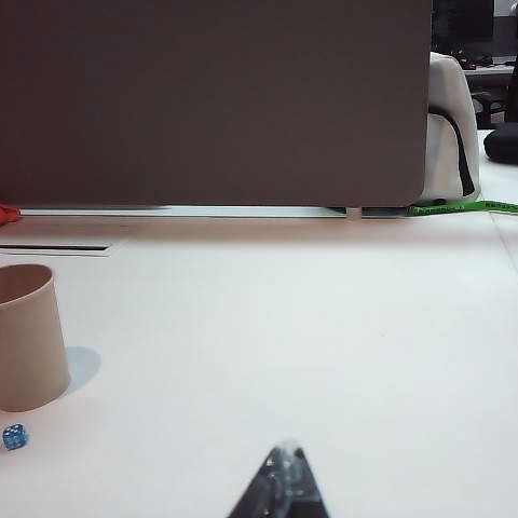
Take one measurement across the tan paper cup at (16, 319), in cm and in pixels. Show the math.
Real span: about 11.0 cm
Endpoints: (8, 267), (31, 408)
Span in pixels = sqrt((31 - 8)^2 + (408 - 267)^2) = 143 px
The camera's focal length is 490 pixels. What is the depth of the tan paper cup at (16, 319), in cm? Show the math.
Distance = focal length * real span / span in pixels = 490 * 11.0 / 143 = 37.7 cm
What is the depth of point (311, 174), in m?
0.69
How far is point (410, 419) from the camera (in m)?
0.34
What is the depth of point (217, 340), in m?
0.44
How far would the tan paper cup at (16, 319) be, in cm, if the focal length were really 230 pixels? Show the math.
Distance = focal length * real span / span in pixels = 230 * 11.0 / 143 = 17.7 cm
